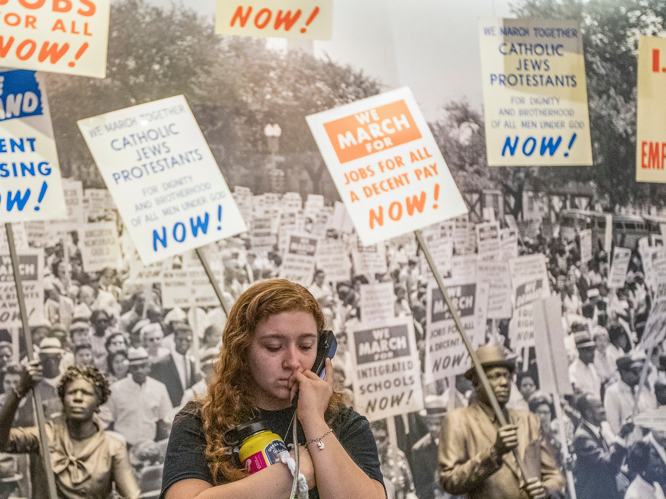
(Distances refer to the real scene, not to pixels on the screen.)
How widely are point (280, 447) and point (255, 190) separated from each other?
3.07 meters

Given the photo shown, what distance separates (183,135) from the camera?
3708 millimetres

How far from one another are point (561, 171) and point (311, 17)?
2.00 m

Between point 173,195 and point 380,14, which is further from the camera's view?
point 380,14

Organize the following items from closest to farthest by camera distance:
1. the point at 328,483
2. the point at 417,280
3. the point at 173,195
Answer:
the point at 328,483, the point at 173,195, the point at 417,280

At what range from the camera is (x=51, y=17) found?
3.40 metres

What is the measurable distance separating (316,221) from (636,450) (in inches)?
81.3

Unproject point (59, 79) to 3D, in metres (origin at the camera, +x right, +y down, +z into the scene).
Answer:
(-1.35, -0.84, 4.21)

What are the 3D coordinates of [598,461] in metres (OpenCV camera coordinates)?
(1.36, 1.10, 4.65)

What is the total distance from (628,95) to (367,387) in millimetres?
2391

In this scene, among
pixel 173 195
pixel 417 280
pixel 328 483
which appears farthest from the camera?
pixel 417 280

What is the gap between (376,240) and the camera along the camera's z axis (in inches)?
145

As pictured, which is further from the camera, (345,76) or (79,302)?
(345,76)

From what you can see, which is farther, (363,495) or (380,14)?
(380,14)

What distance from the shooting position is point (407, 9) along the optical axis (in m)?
4.89

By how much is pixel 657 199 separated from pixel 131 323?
305 cm

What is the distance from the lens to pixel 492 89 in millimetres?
4181

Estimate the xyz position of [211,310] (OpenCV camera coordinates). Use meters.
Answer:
(-0.59, 0.30, 4.21)

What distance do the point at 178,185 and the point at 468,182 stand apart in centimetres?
183

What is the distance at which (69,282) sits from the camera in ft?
13.1

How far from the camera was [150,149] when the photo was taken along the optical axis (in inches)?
143

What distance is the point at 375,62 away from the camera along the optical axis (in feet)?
15.7

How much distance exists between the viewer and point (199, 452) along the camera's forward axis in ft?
5.11
